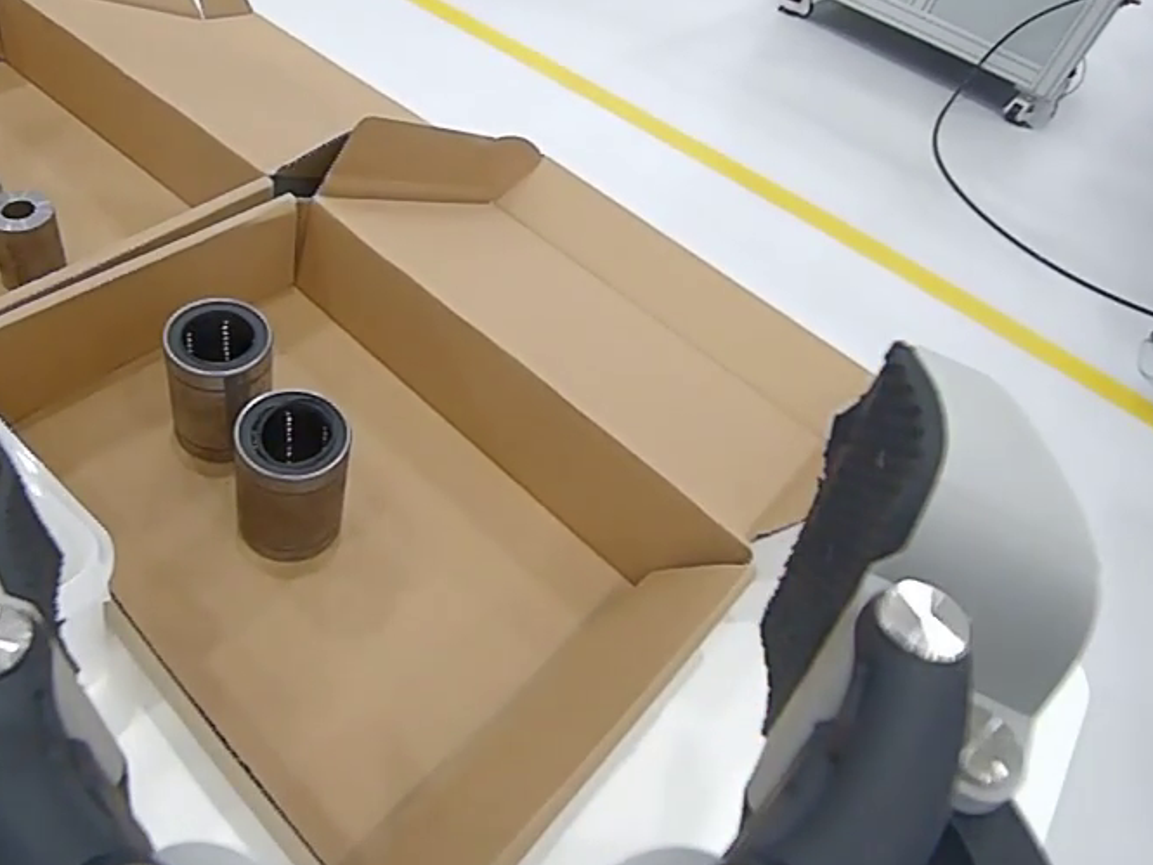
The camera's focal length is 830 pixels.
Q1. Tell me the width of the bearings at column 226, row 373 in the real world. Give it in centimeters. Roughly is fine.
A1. Somewhere near 5 centimeters.

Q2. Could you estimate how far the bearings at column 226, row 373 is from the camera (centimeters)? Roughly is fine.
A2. It's roughly 39 centimeters from the lens.

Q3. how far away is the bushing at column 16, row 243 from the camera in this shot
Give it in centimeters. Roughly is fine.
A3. It's about 46 centimeters away.

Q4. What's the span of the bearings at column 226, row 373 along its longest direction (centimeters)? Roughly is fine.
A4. close to 9 centimeters

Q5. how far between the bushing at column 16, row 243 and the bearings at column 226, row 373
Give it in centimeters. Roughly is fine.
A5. roughly 17 centimeters

